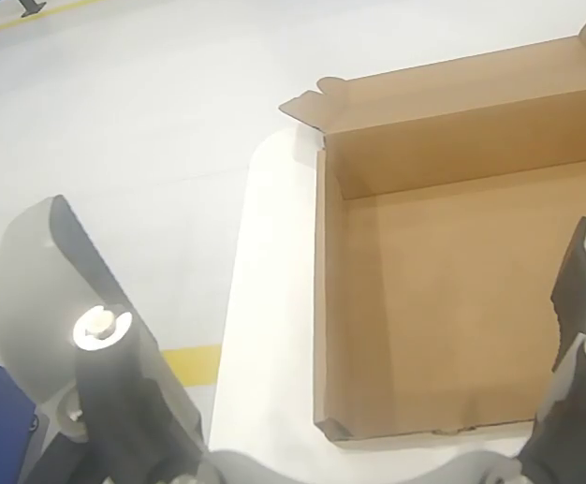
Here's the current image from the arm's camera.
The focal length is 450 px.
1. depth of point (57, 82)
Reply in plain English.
The distance from the camera to point (57, 82) comes out to 2.46 m.
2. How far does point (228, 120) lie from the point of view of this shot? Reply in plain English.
The scene depth at point (228, 120) is 1.82 m.
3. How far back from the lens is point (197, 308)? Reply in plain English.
From the lens, point (197, 308) is about 1.37 m away.
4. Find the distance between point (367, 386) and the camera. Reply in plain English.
Relative to the camera, point (367, 386) sits at a depth of 0.32 m.
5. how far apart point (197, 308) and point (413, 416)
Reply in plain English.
The distance from point (197, 308) to point (413, 416) is 1.14 m.
